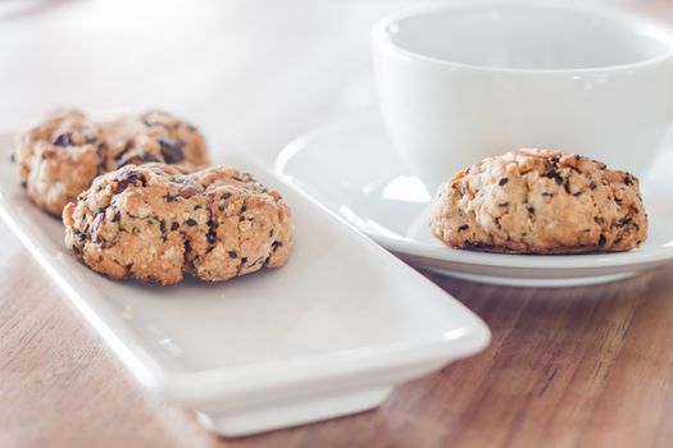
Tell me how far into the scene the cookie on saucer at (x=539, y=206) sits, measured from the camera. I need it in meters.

0.396

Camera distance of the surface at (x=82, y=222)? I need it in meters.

0.409

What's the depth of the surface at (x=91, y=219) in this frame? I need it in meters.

0.407

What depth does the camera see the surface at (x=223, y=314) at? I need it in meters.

0.395

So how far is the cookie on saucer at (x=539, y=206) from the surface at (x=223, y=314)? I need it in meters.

0.089

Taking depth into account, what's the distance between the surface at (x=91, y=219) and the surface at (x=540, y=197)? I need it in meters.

0.123

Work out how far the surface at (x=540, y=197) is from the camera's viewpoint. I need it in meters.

0.396

